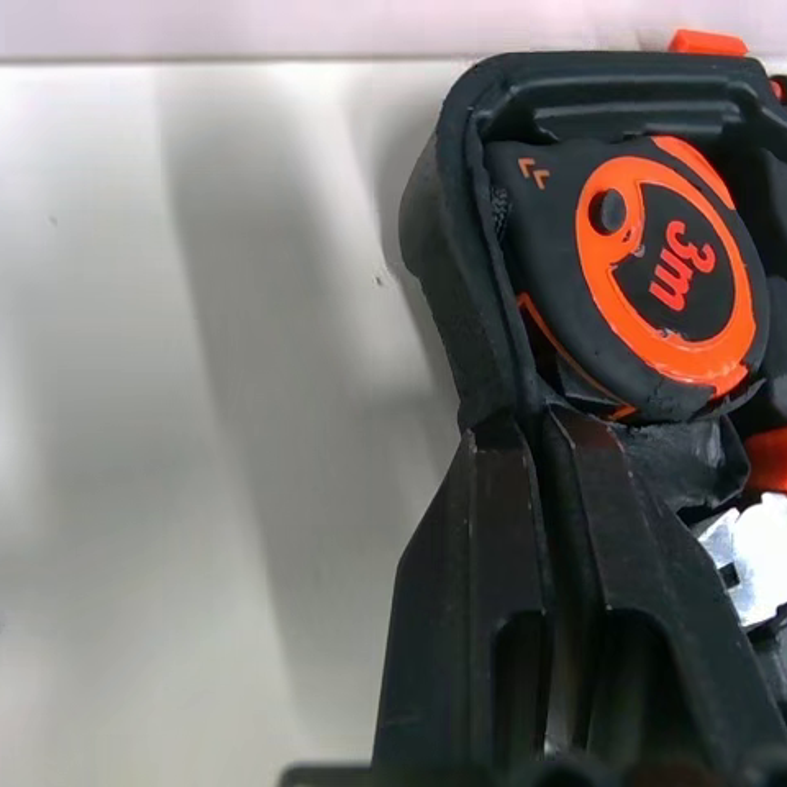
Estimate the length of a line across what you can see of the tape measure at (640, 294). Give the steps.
Actual size: about 5.1 cm
Edges: (610, 144), (666, 419)
Size in pixels = sqrt((666 - 610)^2 + (419 - 144)^2) = 281 px
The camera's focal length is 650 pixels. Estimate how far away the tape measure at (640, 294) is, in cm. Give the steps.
Depth = focal length * actual size / size in pixels = 650 * 5.1 / 281 = 11.8 cm
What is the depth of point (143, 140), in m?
0.118
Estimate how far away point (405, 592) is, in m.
0.065
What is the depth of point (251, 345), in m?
0.117
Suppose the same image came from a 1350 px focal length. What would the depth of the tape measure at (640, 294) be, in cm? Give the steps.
Depth = focal length * actual size / size in pixels = 1350 * 5.1 / 281 = 24.5 cm
